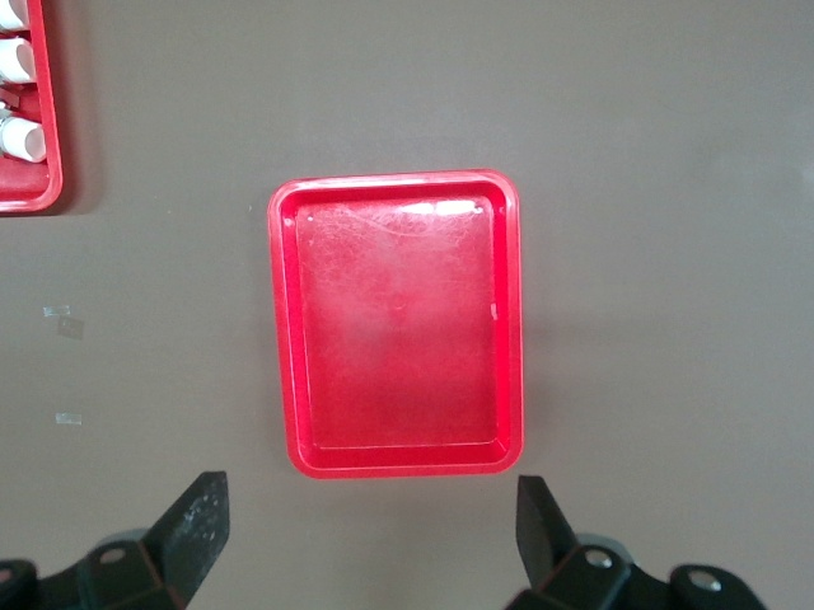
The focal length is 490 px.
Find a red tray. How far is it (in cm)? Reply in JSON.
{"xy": [397, 267], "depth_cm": 55.6}
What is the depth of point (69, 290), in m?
0.571
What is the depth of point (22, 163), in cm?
54.0
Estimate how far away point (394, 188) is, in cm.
53.0
